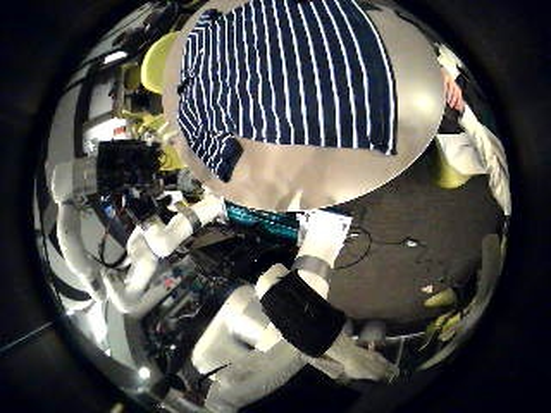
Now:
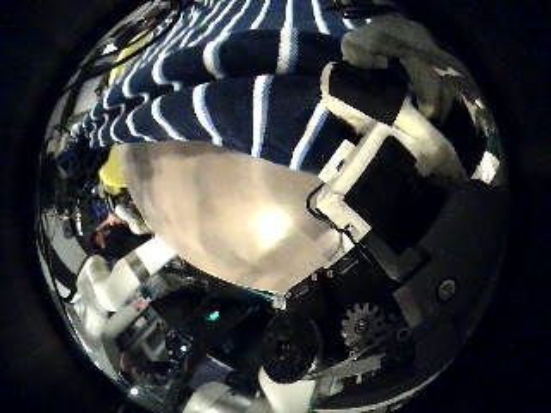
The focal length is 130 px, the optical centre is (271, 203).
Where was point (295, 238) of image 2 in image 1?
[307, 166]
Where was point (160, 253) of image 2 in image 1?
[212, 208]
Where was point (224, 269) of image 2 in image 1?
[266, 199]
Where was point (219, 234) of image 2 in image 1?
[266, 173]
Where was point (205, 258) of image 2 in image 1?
[254, 195]
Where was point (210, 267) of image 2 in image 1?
[256, 202]
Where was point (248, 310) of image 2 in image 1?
[278, 248]
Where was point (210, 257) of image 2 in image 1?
[258, 192]
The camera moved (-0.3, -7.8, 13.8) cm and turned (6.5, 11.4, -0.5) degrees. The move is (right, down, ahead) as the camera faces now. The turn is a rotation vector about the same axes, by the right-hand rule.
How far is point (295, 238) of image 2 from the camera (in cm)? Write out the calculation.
In image 1: (307, 166)
Lens distortion: small
Without the rotation = (307, 166) rotated by (-6.5, -11.4, 0.5) degrees = (280, 183)
Parallax in y = 183 - 238 = -55 px
Pixels from centre = 183 - 203 = -20 px
Depth = (focal length × move down - pixels from centre × move ahead) / parallax = (130 × (-7.8) - (-20) × 13.8) / (-55) = (-1014 - (-276)) / (-55) = -738 / (-55) = 13.4 cm
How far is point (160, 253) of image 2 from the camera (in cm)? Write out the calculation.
In image 1: (212, 208)
Lens distortion: too large to triangulate
Depth ≈ 30.3 cm
